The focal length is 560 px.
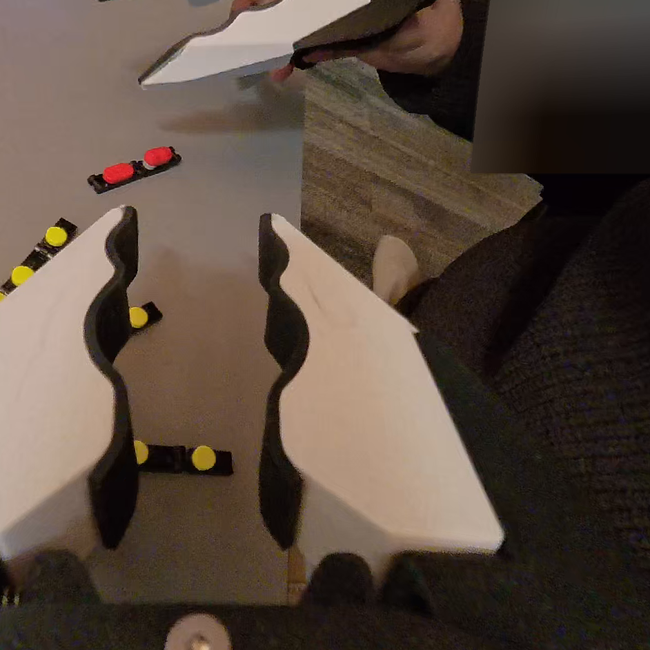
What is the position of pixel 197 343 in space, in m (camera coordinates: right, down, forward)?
(-0.053, 0.007, 0.221)

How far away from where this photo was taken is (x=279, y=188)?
307mm

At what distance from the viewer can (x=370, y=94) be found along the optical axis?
84.75 inches

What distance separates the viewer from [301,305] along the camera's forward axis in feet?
0.333

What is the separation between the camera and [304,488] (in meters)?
0.073

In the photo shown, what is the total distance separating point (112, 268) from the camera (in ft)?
0.334

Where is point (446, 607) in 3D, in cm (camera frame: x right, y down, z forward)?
(1.1, 2.9, 6.4)

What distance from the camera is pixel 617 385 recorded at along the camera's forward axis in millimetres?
242

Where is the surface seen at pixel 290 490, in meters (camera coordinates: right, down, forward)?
(-0.005, 0.021, 0.075)

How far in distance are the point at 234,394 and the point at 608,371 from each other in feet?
0.476

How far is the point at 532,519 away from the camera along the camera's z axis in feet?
0.245

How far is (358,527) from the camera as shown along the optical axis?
0.070m

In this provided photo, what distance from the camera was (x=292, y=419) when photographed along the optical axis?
0.080 m
